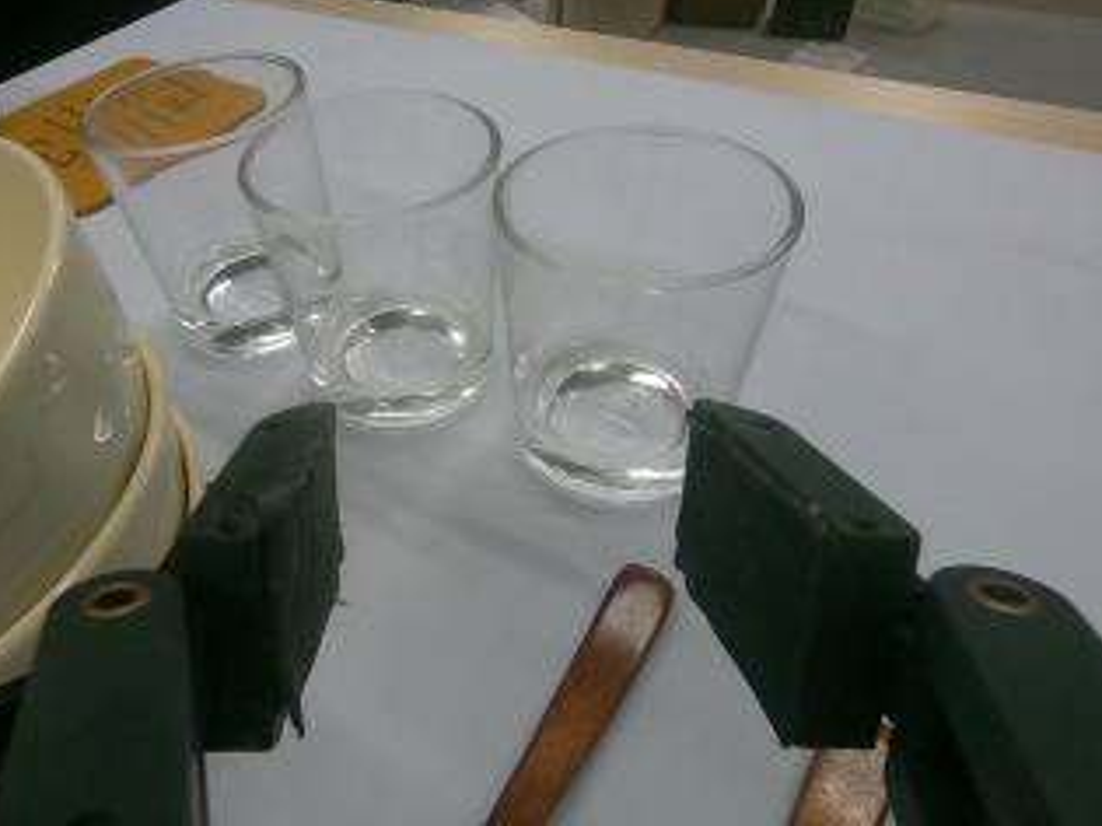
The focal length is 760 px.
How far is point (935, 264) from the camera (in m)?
0.29
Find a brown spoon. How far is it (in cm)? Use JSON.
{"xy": [620, 635], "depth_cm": 19.1}
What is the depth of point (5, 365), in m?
0.10
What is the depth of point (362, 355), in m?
0.23
